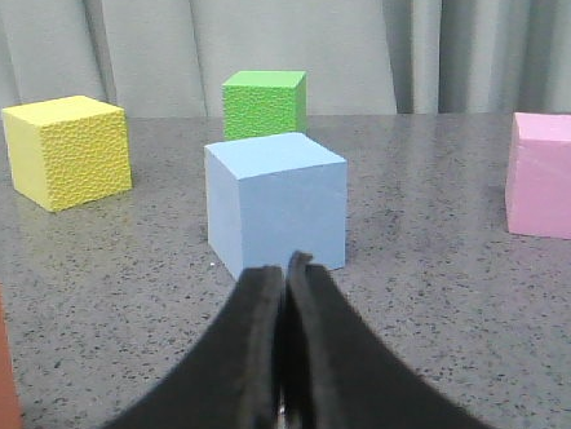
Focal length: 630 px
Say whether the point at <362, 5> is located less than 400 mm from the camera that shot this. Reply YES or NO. NO.
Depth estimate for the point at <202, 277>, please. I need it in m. Roughly 0.340 m.
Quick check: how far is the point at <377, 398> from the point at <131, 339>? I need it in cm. Roughly 23.2 cm.
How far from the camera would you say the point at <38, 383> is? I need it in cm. Roughly 26.2 cm.
